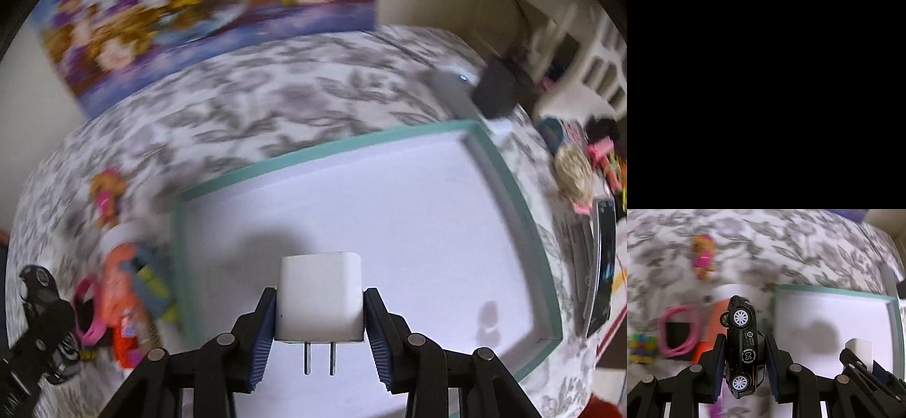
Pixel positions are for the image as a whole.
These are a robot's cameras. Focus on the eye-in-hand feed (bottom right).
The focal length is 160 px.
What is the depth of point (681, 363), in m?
0.202
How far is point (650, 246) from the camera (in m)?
0.266
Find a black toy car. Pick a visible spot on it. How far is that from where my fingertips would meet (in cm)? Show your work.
Where the fingertips would meet: at (742, 339), depth ≈ 13.1 cm
Black toy car: at (742, 345), depth ≈ 10.2 cm
Ahead = object depth - fingertip depth = 10.2 - 13.1 = -2.9 cm
Right of the fingertips ≈ 0.0 cm
Down from the fingertips ≈ -0.3 cm
Distance = √(ahead² + right² + down²) = √((-2.9)² + 0.0² + (-0.3)²) = 2.9 cm
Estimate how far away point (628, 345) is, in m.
0.203
